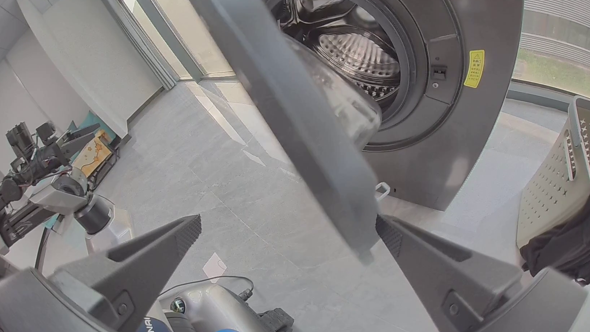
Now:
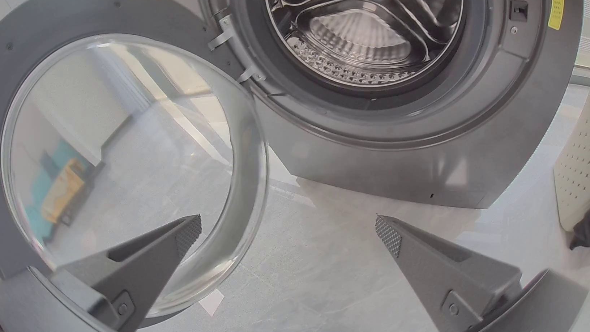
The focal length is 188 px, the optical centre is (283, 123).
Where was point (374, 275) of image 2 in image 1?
[343, 244]
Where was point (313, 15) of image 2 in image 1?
[321, 32]
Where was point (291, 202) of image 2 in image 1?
[290, 181]
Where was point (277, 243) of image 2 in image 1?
[275, 211]
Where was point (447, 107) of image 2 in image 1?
[391, 127]
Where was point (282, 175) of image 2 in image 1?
[287, 160]
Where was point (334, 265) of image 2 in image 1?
[314, 232]
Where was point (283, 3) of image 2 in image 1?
[298, 20]
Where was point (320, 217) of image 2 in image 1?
[311, 195]
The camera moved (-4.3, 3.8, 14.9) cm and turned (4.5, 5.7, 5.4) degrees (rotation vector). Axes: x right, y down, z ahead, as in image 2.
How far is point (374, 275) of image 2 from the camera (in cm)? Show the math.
Match in image 1: (343, 244)
Lens distortion: too large to triangulate
Depth by eye ≈ 33.6 cm
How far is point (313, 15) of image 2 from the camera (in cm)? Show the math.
Match in image 1: (321, 32)
Lens distortion: too large to triangulate
Depth by eye ≈ 49.0 cm
